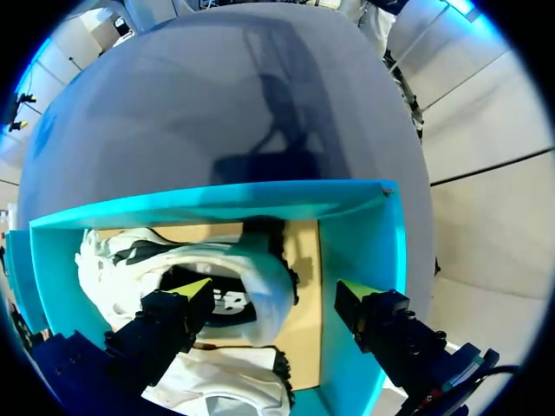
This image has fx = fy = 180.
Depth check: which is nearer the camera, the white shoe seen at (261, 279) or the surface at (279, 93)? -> the white shoe seen at (261, 279)
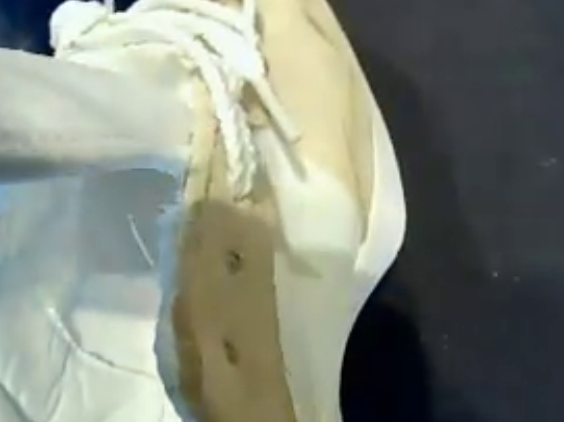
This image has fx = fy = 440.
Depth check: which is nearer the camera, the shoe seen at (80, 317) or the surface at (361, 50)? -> the shoe seen at (80, 317)
